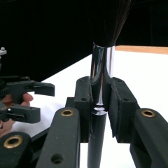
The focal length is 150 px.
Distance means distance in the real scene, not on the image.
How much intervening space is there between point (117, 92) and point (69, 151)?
0.046 meters

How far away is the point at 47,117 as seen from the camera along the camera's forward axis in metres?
0.336

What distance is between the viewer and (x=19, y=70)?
2.808ft

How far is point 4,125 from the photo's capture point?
0.901ft

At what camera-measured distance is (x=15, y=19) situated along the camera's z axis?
2.616 ft

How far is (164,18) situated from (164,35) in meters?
0.158

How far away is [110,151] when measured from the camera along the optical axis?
21.6 centimetres

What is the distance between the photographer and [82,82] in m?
0.096

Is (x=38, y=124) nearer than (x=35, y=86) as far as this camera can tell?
No

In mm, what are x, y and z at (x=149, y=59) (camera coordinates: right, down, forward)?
(186, -71, 429)

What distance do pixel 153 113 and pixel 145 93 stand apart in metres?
0.251

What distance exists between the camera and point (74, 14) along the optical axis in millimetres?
1060

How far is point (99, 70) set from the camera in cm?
8.8

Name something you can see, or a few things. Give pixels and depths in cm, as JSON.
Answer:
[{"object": "brush", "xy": [102, 74], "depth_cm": 8.9}]

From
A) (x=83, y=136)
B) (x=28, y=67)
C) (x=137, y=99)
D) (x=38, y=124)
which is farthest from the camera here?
(x=28, y=67)

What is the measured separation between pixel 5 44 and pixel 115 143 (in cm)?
77.7

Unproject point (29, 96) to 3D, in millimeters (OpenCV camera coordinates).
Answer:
(-103, 25, 290)

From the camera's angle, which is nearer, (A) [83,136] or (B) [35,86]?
(A) [83,136]
